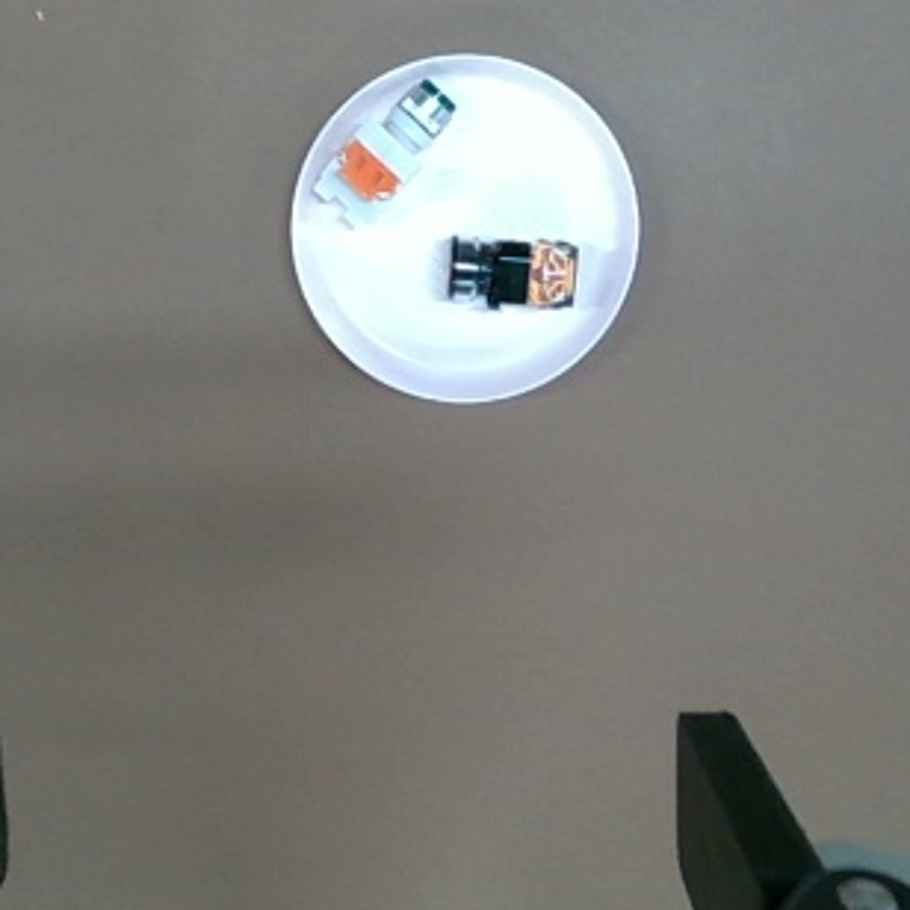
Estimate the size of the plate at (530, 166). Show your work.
Actual span: about 18.4 cm
Edge pixels: (342, 351), (587, 107)
Apparent span = sqrt((587 - 342)^2 + (351 - 107)^2) = 346 px
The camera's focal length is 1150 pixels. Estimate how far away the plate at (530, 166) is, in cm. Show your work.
Distance = focal length * actual span / apparent span = 1150 * 18.4 / 346 = 61.2 cm
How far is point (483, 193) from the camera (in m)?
0.62
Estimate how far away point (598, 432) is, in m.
0.63
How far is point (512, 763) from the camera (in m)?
0.65
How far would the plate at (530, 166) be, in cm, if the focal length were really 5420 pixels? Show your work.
Distance = focal length * actual span / apparent span = 5420 * 18.4 / 346 = 288.2 cm
